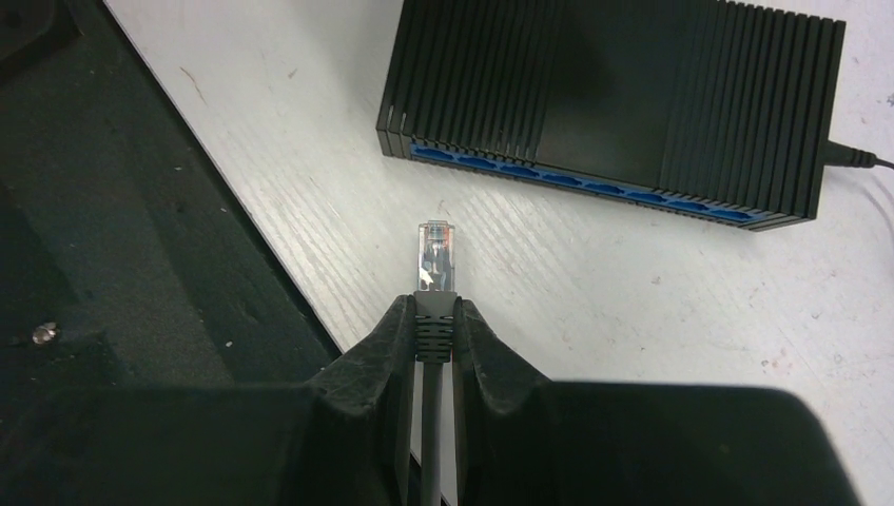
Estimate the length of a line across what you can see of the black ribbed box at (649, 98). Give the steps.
True size ≈ 13.7 cm
Endpoints: (393, 51), (828, 131)
Size in the image = sqrt((828 - 393)^2 + (131 - 51)^2) = 442 px
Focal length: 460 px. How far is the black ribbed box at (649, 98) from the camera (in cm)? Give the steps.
Distance from the camera = focal length * true size / size in the image = 460 * 13.7 / 442 = 14.3 cm
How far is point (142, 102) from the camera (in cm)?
16.6
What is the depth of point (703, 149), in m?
0.142
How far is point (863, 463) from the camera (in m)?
0.162
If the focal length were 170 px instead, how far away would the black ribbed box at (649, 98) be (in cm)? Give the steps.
Distance from the camera = focal length * true size / size in the image = 170 * 13.7 / 442 = 5.3 cm
